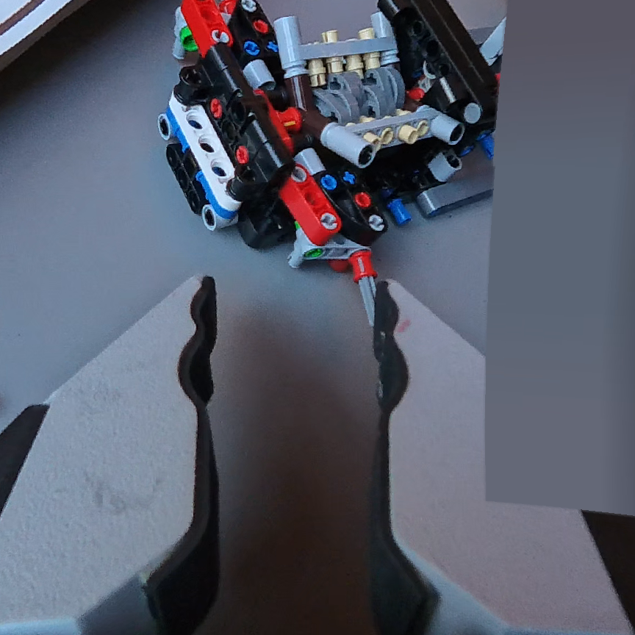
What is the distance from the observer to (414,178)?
21.4 centimetres

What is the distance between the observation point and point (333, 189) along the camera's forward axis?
0.174 metres

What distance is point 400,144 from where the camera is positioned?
189 mm

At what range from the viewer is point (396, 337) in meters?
0.109

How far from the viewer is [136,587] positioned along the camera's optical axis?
0.065 m

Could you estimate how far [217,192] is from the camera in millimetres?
165

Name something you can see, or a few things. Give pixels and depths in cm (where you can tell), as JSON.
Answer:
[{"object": "protruding grey axle", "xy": [367, 295]}, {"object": "smooth grey counter", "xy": [20, 245], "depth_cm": 15.2}]

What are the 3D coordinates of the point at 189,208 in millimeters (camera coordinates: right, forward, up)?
(-39, 180, 33)

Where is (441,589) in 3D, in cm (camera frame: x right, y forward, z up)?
(1.4, 6.6, -3.1)

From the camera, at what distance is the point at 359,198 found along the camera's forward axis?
0.177 metres

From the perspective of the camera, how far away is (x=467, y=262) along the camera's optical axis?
0.734 feet
